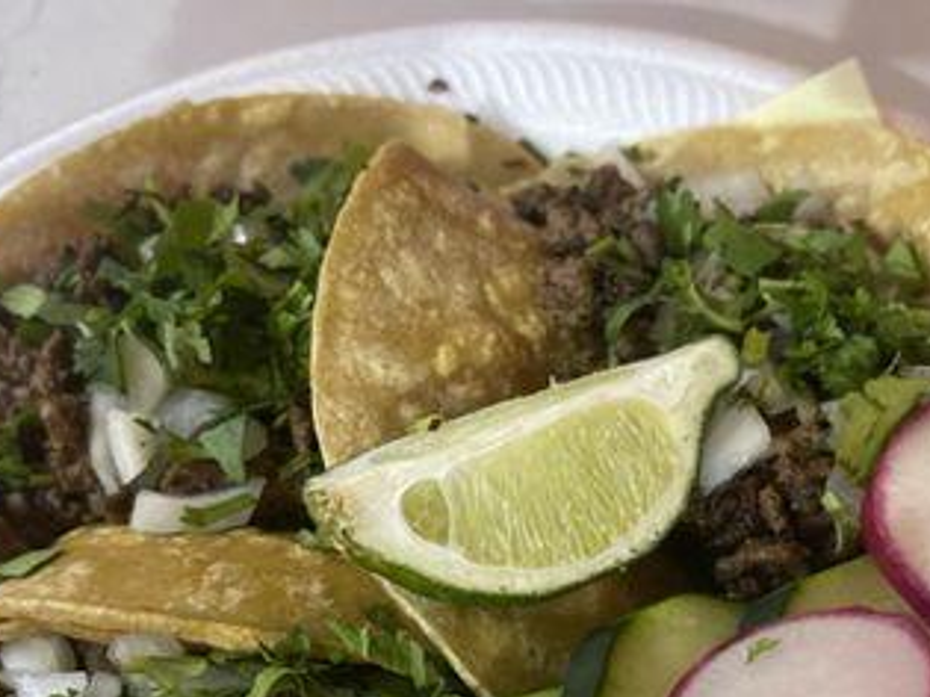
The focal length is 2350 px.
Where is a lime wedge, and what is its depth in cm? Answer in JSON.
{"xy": [532, 482], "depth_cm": 26.1}
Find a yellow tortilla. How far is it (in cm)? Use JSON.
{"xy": [163, 166], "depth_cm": 31.9}
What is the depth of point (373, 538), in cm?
25.8
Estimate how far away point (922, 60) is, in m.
0.389
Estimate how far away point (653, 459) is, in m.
0.265
